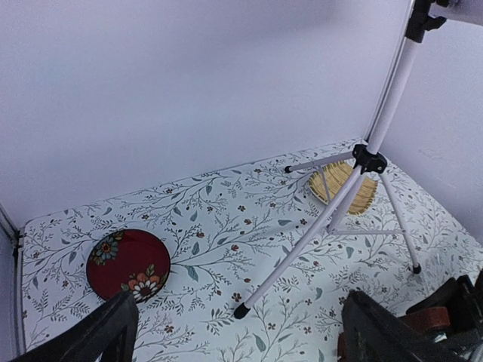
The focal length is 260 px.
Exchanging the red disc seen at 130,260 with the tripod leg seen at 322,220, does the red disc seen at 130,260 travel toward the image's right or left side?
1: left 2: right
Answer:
2: right
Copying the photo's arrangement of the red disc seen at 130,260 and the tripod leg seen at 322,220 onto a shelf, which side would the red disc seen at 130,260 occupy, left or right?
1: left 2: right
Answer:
1: left
